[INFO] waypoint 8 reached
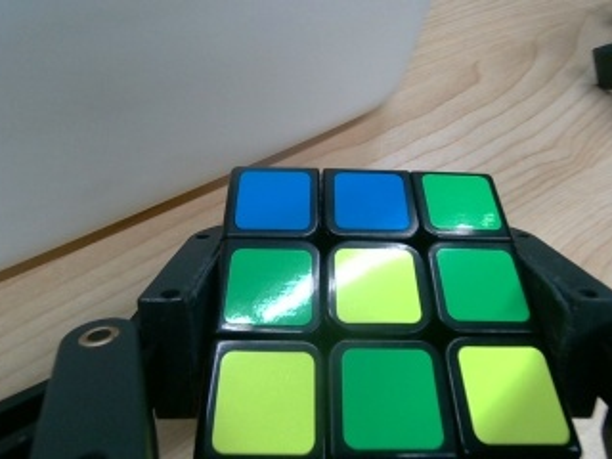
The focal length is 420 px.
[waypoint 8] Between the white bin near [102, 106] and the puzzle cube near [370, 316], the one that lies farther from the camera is the white bin.
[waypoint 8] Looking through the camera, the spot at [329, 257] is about 0.084 m away.
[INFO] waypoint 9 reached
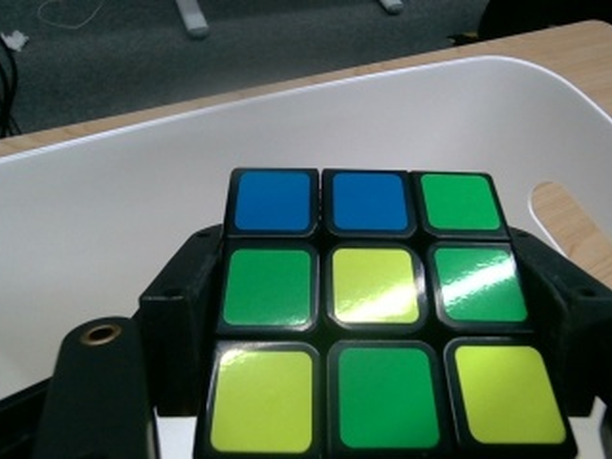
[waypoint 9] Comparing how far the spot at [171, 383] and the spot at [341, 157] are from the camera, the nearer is the spot at [171, 383].
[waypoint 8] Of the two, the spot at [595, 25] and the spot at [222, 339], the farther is the spot at [595, 25].
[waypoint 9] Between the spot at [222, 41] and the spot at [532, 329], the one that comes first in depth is the spot at [532, 329].
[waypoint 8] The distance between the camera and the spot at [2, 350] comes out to 0.132 m.
